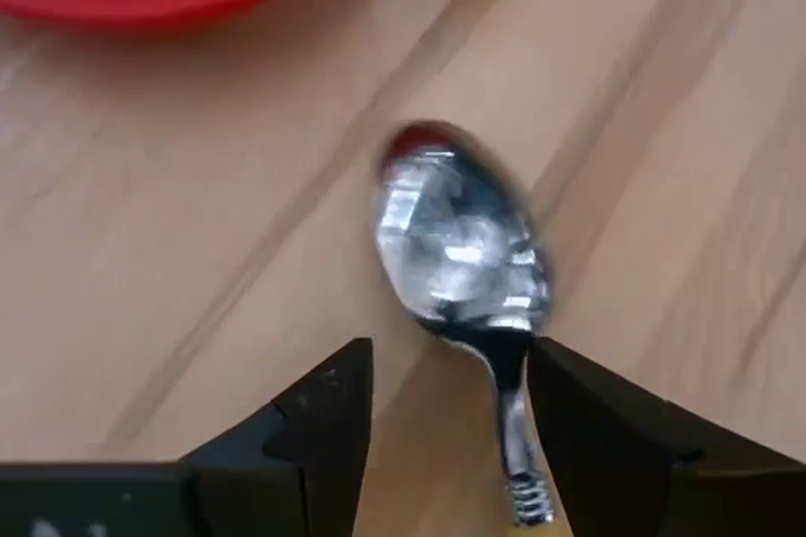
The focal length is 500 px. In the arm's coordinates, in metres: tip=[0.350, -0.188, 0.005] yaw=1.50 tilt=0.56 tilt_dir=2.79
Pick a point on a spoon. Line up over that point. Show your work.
Spoon: at (465, 263)
Going straight down, the gripper lands at: (443, 368)
Gap right in the image ≈ 0.003 m
Gap up in the image ≈ 0.023 m
Image right, in the arm's axes = (cos(yaw), sin(yaw)) = (cos(1.50), sin(1.50)) = (0.071, 0.997)
Image up, in the arm's axes = (-sin(yaw), cos(yaw)) = (-0.997, 0.071)
Move = gap right × image right + gap up × image up = 0.003 × (0.071, 0.997) + 0.023 × (-0.997, 0.071) = (-0.023, 0.005) m
Goal = tip + move = (0.350, -0.188) + (-0.023, 0.005) = (0.327, -0.183) m
Length of the move = √((-0.023)² + 0.005²) = 0.024 m
Already lined up (within 0.02 m)? 0.024 ≥ 0.02, so no
